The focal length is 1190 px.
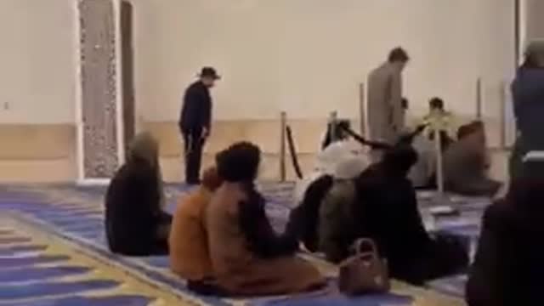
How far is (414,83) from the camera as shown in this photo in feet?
42.4

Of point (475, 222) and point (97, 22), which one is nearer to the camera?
point (475, 222)

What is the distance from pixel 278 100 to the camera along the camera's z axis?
1345cm

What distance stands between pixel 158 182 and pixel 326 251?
1.11 m

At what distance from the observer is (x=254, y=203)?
5.10 m

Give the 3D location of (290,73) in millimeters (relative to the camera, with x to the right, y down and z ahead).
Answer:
(206, -894, 13430)

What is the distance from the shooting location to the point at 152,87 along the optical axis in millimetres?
13297

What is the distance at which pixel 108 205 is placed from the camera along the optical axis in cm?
682

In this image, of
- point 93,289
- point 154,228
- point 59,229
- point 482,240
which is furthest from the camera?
point 59,229

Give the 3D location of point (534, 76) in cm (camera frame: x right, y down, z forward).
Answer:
(110, -32, 500)

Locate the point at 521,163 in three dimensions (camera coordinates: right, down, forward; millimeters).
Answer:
(964, 41, 4613)

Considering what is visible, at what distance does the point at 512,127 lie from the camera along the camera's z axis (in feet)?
35.7

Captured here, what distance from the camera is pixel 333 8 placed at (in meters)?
13.3

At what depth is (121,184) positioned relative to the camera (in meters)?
6.64

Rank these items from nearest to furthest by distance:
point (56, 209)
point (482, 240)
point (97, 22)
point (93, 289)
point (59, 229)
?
1. point (482, 240)
2. point (93, 289)
3. point (59, 229)
4. point (56, 209)
5. point (97, 22)

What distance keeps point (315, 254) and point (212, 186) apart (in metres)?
1.25

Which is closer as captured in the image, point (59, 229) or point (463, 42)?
point (59, 229)

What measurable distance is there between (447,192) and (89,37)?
4.30 meters

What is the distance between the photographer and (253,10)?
43.8 feet

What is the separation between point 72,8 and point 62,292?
759 cm

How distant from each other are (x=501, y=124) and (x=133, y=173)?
20.5 ft

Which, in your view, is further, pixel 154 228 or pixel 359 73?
pixel 359 73

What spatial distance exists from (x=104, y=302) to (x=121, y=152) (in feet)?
23.3
